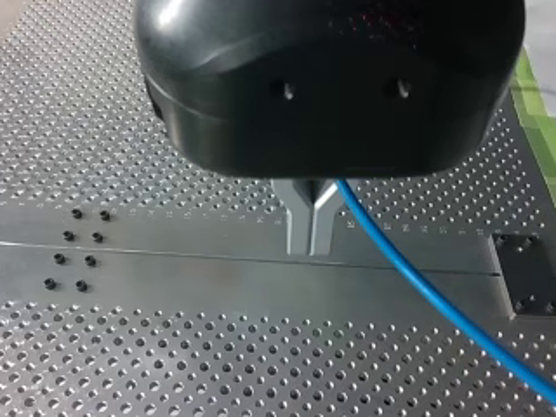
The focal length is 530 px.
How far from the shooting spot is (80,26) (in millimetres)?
813

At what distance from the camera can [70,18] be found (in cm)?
82.7

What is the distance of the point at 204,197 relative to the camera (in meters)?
0.595

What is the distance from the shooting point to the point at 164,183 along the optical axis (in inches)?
23.91

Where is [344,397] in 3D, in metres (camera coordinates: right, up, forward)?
(0.057, -0.162, 0.450)

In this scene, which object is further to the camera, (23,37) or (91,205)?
(23,37)

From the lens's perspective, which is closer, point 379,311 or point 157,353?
point 157,353

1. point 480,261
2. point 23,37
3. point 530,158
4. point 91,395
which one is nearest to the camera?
point 91,395

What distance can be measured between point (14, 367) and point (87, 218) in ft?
0.570

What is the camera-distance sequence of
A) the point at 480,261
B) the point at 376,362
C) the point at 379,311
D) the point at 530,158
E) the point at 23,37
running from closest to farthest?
the point at 376,362 < the point at 379,311 < the point at 480,261 < the point at 530,158 < the point at 23,37

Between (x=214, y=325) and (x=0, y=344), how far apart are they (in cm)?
19.0

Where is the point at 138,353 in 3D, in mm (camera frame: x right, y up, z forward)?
(-125, -129, 465)

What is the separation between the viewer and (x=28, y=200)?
58.0 centimetres

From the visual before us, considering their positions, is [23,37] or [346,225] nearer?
[346,225]

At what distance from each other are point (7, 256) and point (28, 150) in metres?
0.160

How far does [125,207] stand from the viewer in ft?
1.904

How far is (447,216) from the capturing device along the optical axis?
593 millimetres

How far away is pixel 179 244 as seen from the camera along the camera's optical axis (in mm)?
549

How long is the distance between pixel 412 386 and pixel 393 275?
11.7 cm

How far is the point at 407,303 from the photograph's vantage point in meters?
0.515

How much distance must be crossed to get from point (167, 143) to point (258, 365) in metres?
0.314

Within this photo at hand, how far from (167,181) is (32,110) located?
224mm

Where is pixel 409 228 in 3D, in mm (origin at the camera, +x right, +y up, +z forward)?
(143, -22, 579)
